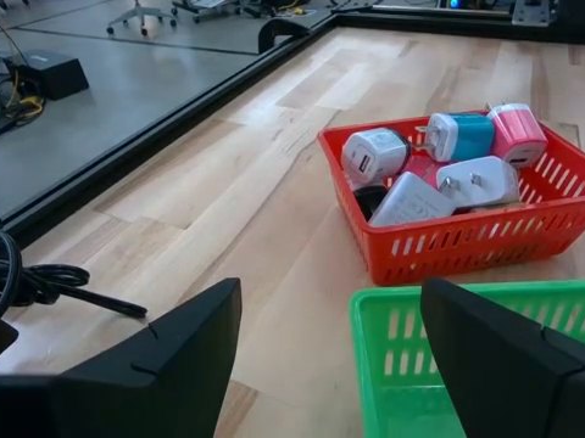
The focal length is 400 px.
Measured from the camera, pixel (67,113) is 2434 millimetres away.
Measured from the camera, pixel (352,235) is 278 millimetres away.
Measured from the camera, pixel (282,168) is 349 millimetres away.
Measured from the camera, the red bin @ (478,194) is 233 millimetres away.
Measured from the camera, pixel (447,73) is 505 millimetres away.
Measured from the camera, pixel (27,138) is 2223 millimetres away.
